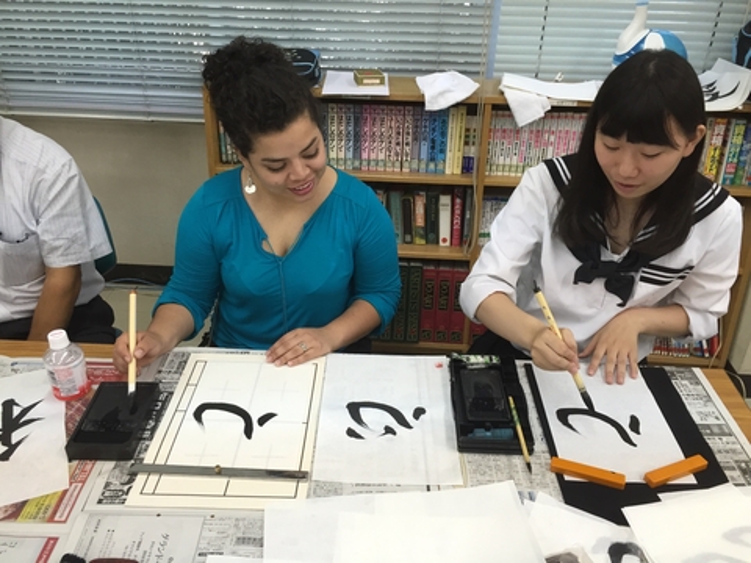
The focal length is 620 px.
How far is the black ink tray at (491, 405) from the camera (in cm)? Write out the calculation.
Edge pixels: (491, 355), (491, 453)
Physical size ≈ 15.7 cm
Apparent size = 453 − 355 = 98 px
Depth = focal length × physical size ÷ apparent size = 620 × 15.7 ÷ 98 = 99.3 cm
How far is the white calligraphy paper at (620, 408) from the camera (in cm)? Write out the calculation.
Edge pixels: (531, 366), (683, 458)
Physical size ≈ 28.1 cm
Apparent size = √((683 − 531)² + (458 − 366)²) = 178 px
Depth = focal length × physical size ÷ apparent size = 620 × 28.1 ÷ 178 = 97.9 cm
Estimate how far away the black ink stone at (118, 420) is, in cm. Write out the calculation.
Edge pixels: (68, 459), (158, 383)
Physical size ≈ 17.8 cm
Apparent size = √((158 − 68)² + (459 − 383)²) = 118 px
Depth = focal length × physical size ÷ apparent size = 620 × 17.8 ÷ 118 = 93.5 cm
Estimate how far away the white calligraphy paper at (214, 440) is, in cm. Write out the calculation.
Edge pixels: (135, 466), (311, 466)
Physical size ≈ 27.2 cm
Apparent size = 311 − 135 = 176 px
Depth = focal length × physical size ÷ apparent size = 620 × 27.2 ÷ 176 = 95.8 cm
